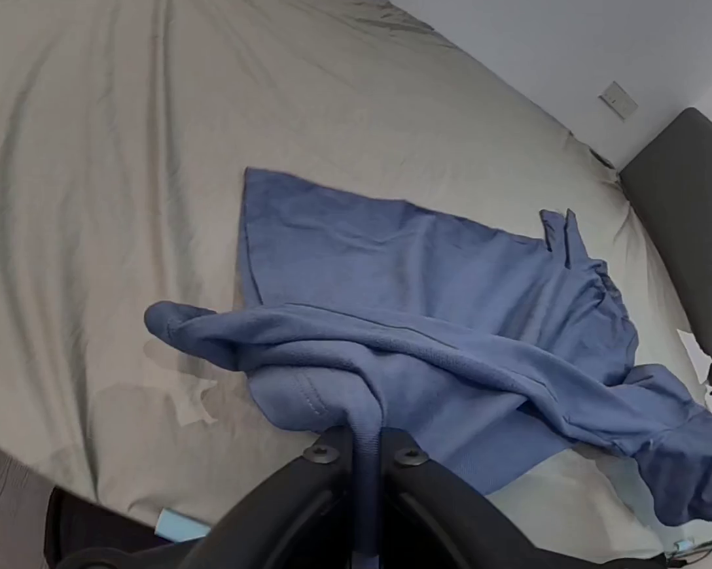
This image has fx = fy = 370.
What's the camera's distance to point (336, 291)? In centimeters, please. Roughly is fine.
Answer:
31
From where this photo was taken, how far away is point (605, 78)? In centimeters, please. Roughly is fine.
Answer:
110
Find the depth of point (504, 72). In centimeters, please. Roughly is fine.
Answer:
120
